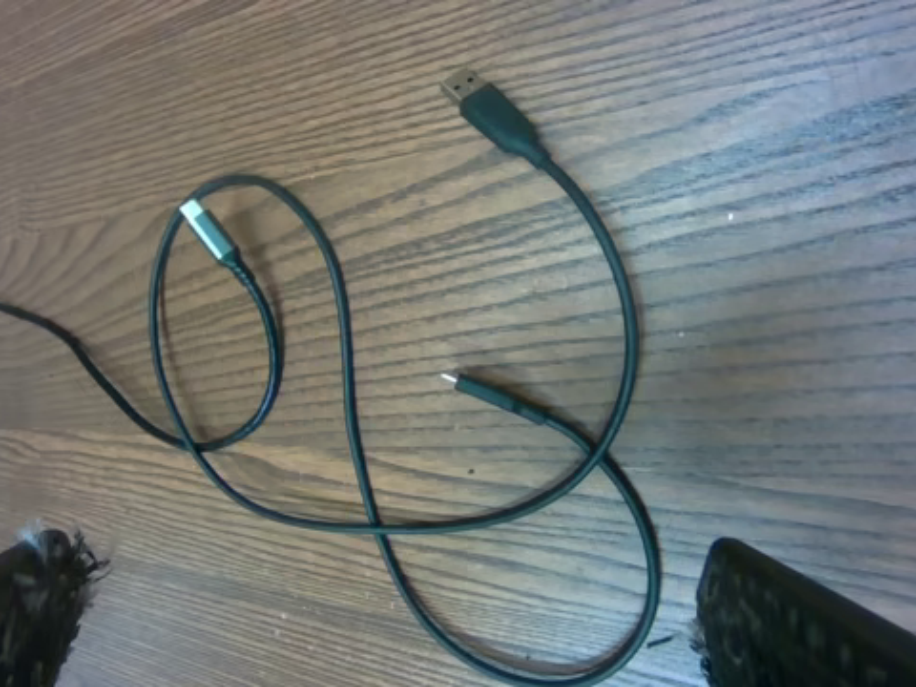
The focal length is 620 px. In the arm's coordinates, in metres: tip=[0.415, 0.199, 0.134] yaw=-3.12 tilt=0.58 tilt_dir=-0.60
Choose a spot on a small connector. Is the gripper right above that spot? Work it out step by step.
Small connector: pixel (205, 226)
Where the gripper would land: (590, 404)
Gap right in the image ≈ -0.177 m
Gap up in the image ≈ 0.068 m
Image right, in the arm's axes = (cos(yaw), sin(yaw)) = (cos(-3.12), sin(-3.12)) = (-1.000, -0.022)
Image up, in the arm's axes = (-sin(yaw), cos(yaw)) = (0.022, -1.000)
Move = gap right * image right + gap up * image up = -0.177 * (-1.000, -0.022) + 0.068 * (0.022, -1.000) = (0.178, -0.064) m
New position = tip + move = (0.415, 0.199) + (0.178, -0.064) = (0.593, 0.135) m
Distance to move = sqrt(0.178^2 + (-0.064)^2) = 0.189 m
Lined up (within 0.02 m)? 0.189 >= 0.02, so no
